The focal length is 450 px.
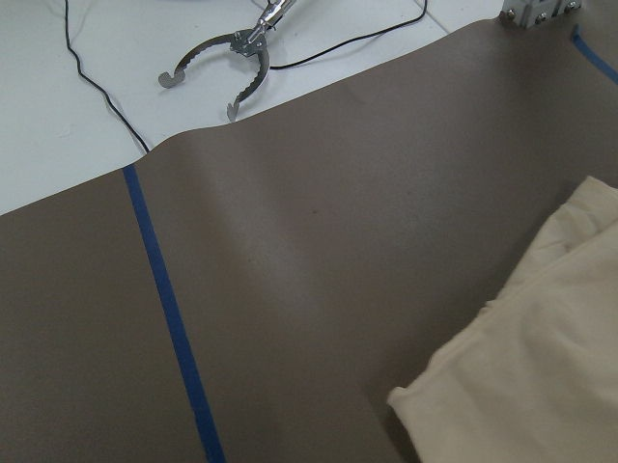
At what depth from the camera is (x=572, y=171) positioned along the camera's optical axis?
0.329 metres

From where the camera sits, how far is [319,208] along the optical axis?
0.334m

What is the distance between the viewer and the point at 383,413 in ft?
0.849

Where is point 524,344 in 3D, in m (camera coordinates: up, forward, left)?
(-0.067, 0.269, -0.129)

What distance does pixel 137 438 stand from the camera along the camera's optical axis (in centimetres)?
26.5

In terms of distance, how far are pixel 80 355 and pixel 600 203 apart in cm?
36.8

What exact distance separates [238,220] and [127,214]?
8.9cm

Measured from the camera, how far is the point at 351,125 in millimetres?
372

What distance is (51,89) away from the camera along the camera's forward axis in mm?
598

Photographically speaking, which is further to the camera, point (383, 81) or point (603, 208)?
point (383, 81)

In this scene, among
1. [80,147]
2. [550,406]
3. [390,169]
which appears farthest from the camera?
[80,147]

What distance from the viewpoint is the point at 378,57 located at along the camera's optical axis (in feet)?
1.863

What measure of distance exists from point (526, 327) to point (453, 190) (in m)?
0.109

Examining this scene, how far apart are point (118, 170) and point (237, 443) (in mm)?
238

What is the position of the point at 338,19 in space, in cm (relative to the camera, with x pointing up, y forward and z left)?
(29.3, 61.3, -3.9)

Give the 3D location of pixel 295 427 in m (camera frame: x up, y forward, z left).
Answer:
(-0.112, 0.259, 0.008)

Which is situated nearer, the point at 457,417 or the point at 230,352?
the point at 457,417

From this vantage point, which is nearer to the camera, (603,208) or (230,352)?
(230,352)

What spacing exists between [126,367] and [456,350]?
8.13 inches

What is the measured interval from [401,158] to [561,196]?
0.383 feet

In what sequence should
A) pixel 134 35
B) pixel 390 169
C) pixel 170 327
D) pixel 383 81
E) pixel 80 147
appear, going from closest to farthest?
1. pixel 170 327
2. pixel 390 169
3. pixel 383 81
4. pixel 80 147
5. pixel 134 35

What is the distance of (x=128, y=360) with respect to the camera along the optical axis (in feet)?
0.950

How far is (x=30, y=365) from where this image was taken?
0.967 ft
